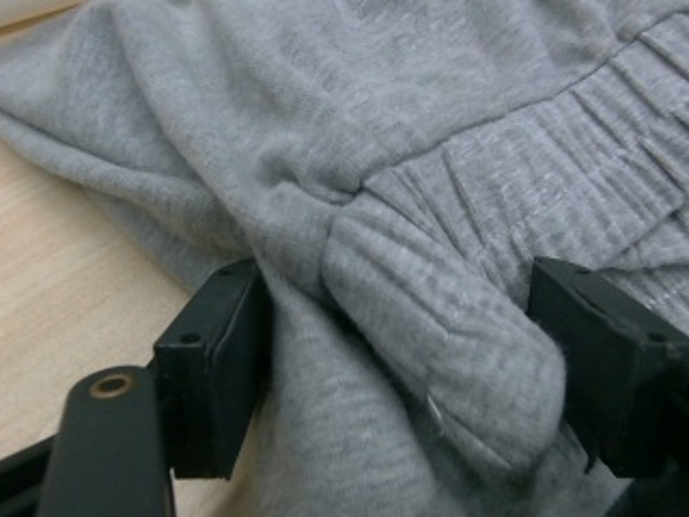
> Along the viewing direction, how far away is the elastic waistband at (575, 162)? [cm] Number only.
10.3
> What's the front-to-back distance from the spot at pixel (429, 332) to the spot at pixel (91, 29), relative to the camera? [cm] Number only.
3.6
> How far are the spot at pixel (91, 29) and the elastic waistband at (575, 162) from each other? [cm] Number only.
12.1
> The spot at pixel (423, 98) — depth? [cm] Number only.
11.1
> For the spot at pixel (358, 147) and the spot at pixel (225, 48), whose distance to the camera is larger?
spot at pixel (225, 48)
> What depth does the camera see the spot at pixel (89, 119) at? [cm] Number only.
10.6
